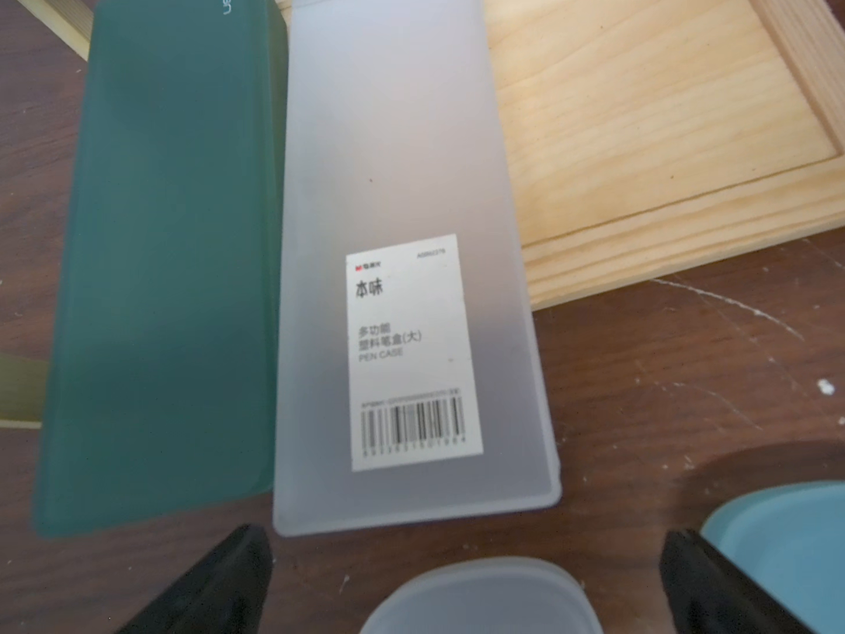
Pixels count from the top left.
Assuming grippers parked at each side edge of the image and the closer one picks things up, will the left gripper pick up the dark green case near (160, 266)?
yes
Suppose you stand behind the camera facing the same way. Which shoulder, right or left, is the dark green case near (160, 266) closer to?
left
